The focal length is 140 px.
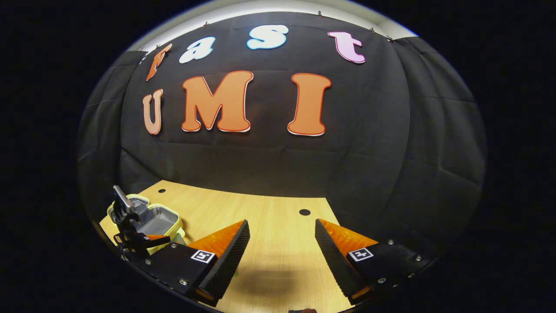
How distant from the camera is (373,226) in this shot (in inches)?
22.16

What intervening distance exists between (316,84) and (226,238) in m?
0.598

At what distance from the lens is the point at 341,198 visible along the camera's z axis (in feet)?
2.347

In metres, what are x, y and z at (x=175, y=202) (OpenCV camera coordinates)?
(-0.533, 0.243, 0.550)

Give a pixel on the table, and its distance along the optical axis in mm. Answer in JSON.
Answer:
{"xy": [278, 217], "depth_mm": 561}

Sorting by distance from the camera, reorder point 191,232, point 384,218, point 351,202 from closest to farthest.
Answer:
1. point 191,232
2. point 384,218
3. point 351,202

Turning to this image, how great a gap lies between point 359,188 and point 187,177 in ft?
3.230

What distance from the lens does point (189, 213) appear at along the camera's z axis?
19.65 inches

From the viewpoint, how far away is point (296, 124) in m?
0.552

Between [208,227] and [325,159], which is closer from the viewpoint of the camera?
[208,227]

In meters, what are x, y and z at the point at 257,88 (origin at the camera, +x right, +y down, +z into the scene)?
(-0.085, -0.329, 0.485)

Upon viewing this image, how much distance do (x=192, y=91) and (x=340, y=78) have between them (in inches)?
26.01

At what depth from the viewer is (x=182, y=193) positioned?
2.133 feet

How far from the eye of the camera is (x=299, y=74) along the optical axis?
453 mm

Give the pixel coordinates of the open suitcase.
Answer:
[158, 219]

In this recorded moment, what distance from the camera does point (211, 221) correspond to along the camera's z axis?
0.485 metres

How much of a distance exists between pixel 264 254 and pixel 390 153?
2.341 ft

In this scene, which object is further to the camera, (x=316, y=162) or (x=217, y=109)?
(x=316, y=162)

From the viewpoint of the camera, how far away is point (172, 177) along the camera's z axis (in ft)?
2.316
